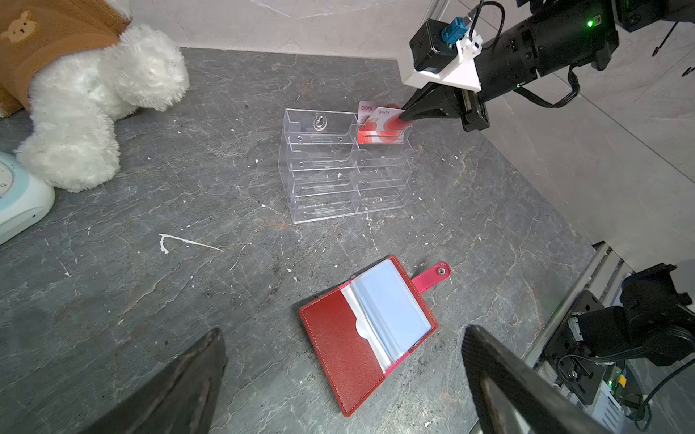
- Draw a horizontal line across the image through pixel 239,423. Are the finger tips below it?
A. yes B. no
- B
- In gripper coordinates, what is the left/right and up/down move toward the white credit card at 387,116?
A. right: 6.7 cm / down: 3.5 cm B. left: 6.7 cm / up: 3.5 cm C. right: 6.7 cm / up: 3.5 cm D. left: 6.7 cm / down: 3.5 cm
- C
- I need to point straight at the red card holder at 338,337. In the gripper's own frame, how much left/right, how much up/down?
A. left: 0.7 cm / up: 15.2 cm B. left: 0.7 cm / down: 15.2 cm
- B
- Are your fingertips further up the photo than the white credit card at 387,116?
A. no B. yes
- A
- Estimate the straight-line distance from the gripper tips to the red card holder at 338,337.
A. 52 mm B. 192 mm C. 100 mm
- B
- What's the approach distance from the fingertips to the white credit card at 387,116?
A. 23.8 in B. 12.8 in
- B
